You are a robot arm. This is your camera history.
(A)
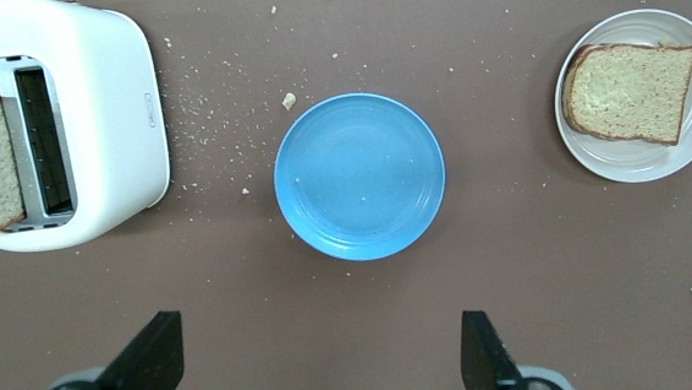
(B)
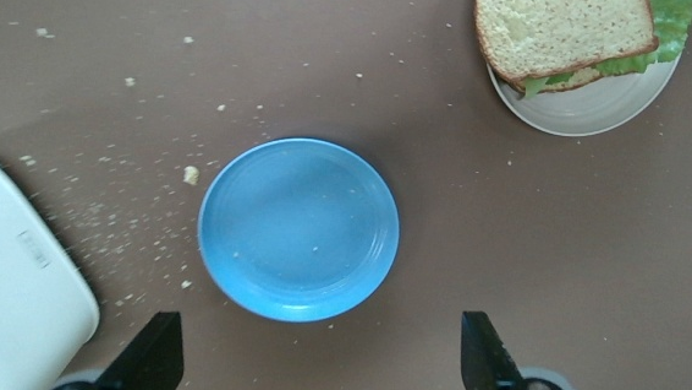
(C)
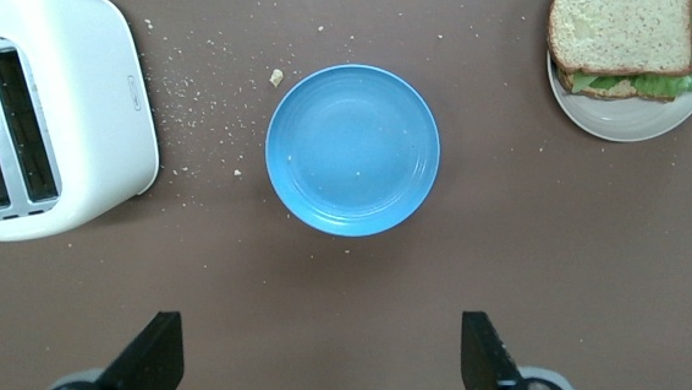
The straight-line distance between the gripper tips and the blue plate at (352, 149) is 39.7 cm.
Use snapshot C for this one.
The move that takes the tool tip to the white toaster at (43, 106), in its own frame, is 24.4 cm to the left, 7.1 cm up and 22.7 cm forward.
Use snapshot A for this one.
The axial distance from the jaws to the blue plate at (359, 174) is 40.5 cm.
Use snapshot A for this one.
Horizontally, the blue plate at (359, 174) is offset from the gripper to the right.
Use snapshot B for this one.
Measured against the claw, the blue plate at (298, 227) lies left.
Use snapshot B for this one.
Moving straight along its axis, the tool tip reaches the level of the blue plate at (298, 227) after 32.1 cm.
